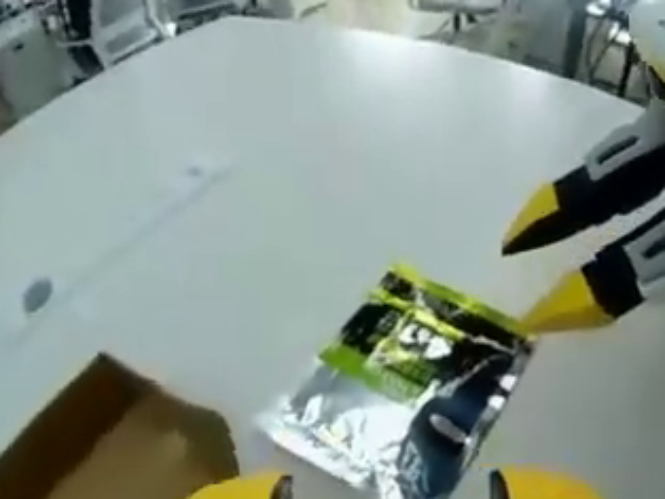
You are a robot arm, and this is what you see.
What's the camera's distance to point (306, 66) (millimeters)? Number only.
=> 659
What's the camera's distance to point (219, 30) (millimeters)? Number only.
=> 909
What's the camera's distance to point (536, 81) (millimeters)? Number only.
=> 570
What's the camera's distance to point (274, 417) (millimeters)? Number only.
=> 259
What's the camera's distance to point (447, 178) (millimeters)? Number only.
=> 411
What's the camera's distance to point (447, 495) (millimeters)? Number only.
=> 211
